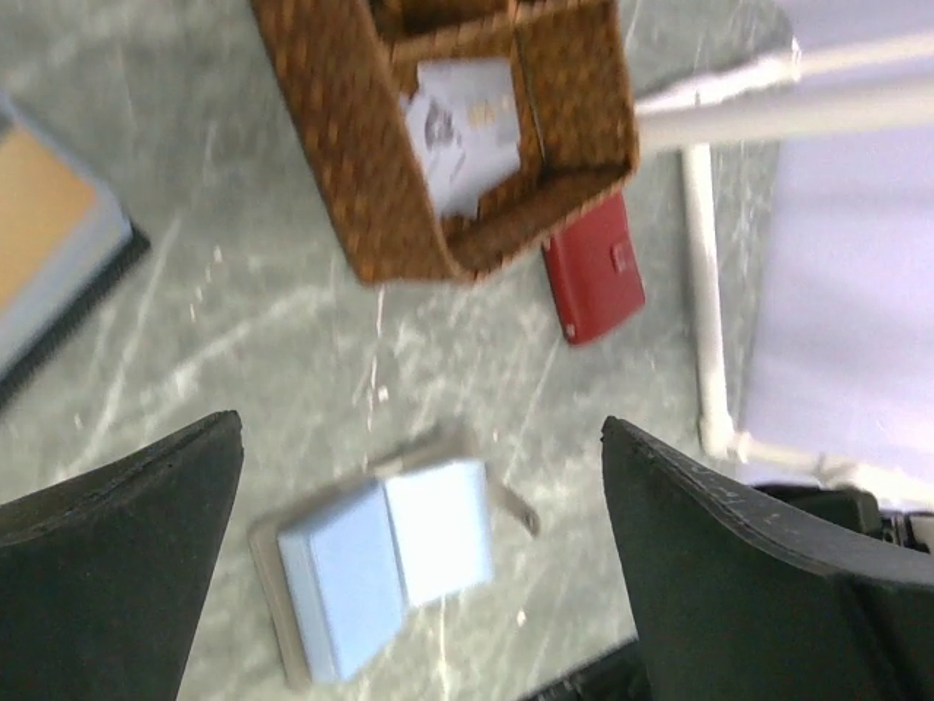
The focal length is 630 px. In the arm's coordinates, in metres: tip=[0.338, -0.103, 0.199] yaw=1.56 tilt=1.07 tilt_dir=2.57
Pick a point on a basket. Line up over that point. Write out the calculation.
Basket: at (356, 175)
Spot straight below the gripper: (145, 374)
Gap right in the image ≈ 0.084 m
Gap up in the image ≈ 0.095 m
Image right, in the arm's axes = (cos(yaw), sin(yaw)) = (cos(1.56), sin(1.56)) = (0.011, 1.000)
Image up, in the arm's axes = (-sin(yaw), cos(yaw)) = (-1.000, 0.011)
Move = gap right * image right + gap up * image up = 0.084 * (0.011, 1.000) + 0.095 * (-1.000, 0.011) = (-0.094, 0.085) m
Target = tip + move = (0.338, -0.103) + (-0.094, 0.085) = (0.244, -0.018) m
Distance to move = sqrt((-0.094)^2 + 0.085^2) = 0.127 m
Lined up to begin with (within 0.02 m)? 0.127 >= 0.02, so no
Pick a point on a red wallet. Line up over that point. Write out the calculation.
Red wallet: at (594, 269)
Spot straight below the gripper: (145, 374)
Gap right in the image ≈ 0.310 m
Gap up in the image ≈ 0.065 m
Image right, in the arm's axes = (cos(yaw), sin(yaw)) = (cos(1.56), sin(1.56)) = (0.011, 1.000)
Image up, in the arm's axes = (-sin(yaw), cos(yaw)) = (-1.000, 0.011)
Move = gap right * image right + gap up * image up = 0.310 * (0.011, 1.000) + 0.065 * (-1.000, 0.011) = (-0.062, 0.311) m
Target = tip + move = (0.338, -0.103) + (-0.062, 0.311) = (0.276, 0.208) m
Distance to move = sqrt((-0.062)^2 + 0.311^2) = 0.317 m
Lined up to begin with (within 0.02 m)? 0.317 >= 0.02, so no
